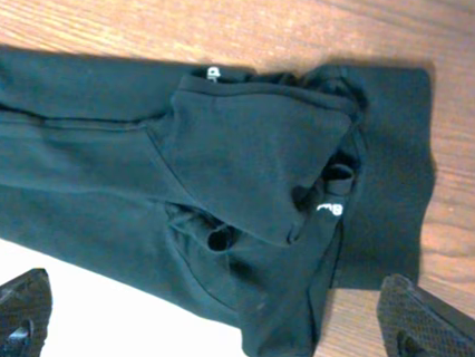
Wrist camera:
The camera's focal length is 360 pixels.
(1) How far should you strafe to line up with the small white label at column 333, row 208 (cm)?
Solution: right 9.2
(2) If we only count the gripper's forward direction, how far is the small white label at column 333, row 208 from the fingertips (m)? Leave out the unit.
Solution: 0.175
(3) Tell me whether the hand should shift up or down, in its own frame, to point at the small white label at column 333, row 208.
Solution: down
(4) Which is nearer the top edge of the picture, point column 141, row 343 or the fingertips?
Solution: The fingertips
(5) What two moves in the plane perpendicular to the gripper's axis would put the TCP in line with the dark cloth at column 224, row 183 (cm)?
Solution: right 0.6, down 5.9
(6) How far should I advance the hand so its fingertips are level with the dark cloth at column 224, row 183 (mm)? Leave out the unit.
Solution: 186
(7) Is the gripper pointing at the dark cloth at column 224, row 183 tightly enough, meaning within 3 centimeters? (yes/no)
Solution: No
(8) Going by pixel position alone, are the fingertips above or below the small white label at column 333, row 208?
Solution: Below
